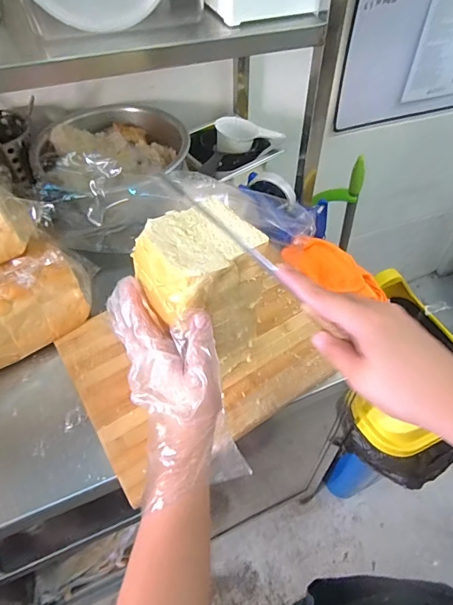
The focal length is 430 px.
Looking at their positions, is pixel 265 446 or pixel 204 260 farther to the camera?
pixel 265 446

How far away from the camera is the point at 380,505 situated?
4.120ft

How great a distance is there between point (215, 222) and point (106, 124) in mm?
432

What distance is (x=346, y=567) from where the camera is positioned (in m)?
1.222

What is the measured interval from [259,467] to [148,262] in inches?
42.25

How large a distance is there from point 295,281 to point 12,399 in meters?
0.428

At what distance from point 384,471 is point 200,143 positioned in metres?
0.772

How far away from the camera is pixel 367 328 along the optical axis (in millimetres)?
301

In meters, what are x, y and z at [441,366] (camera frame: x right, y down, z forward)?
(0.152, 0.044, 0.289)

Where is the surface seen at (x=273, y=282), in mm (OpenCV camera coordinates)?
(77, -32, 659)

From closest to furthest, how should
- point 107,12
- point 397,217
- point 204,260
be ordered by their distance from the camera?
point 204,260
point 107,12
point 397,217

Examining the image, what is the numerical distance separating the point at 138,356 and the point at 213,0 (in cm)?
41.2

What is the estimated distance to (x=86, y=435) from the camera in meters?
0.543

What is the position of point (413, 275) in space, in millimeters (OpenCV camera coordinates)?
(802, -117, 1746)

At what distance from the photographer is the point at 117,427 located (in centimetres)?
53.4

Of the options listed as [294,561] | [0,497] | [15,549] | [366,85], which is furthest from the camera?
[294,561]

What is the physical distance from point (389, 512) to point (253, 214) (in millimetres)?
1050

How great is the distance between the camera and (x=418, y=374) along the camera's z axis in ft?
0.949

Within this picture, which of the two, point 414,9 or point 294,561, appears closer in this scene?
point 414,9

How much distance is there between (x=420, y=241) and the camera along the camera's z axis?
1562 millimetres

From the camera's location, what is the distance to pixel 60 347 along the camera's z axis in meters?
0.604

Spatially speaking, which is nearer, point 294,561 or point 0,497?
point 0,497

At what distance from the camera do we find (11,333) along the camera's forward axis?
565mm
